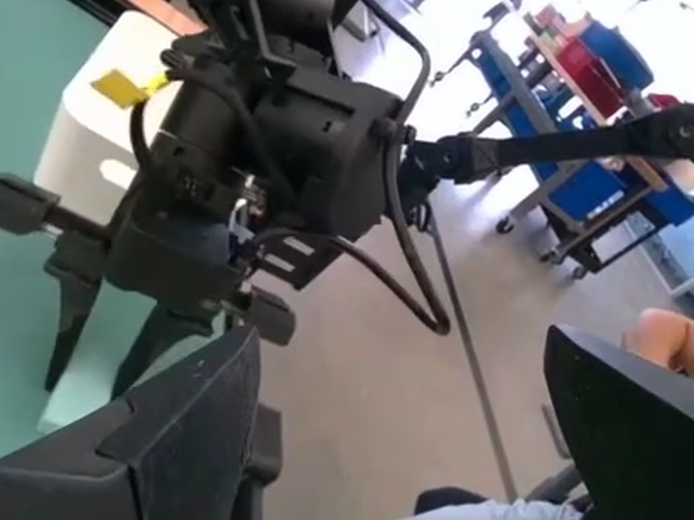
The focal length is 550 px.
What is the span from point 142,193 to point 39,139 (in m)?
0.217

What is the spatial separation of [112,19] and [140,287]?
451 mm

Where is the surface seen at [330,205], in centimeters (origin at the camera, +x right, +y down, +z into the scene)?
(-0.8, -2.6, 25.6)

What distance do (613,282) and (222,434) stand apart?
5035 millimetres

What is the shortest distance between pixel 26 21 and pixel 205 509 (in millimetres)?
556

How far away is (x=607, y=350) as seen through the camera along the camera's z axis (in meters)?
0.092

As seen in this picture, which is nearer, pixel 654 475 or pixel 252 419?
pixel 654 475

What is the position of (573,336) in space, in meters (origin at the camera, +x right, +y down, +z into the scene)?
(0.040, 0.014, 0.097)

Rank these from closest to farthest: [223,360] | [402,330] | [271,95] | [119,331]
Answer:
[223,360] < [271,95] < [119,331] < [402,330]

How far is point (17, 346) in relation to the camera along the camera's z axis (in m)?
0.317

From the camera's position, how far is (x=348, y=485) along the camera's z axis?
1.546 m

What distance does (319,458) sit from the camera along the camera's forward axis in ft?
5.035

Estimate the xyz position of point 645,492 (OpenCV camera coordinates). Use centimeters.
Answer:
(4.2, 3.3, 7.6)

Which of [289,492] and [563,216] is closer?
[289,492]

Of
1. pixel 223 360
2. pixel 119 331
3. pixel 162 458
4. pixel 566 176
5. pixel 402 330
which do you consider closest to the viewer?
pixel 162 458

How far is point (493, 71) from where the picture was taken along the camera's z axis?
4231mm

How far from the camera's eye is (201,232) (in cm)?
27.1

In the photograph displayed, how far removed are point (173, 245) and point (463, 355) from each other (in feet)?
7.533

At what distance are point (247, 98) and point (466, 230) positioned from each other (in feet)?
10.582

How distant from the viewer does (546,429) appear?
2541mm

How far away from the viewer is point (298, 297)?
189.6 centimetres

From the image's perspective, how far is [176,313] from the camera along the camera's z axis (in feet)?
0.954

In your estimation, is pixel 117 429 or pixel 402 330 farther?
pixel 402 330
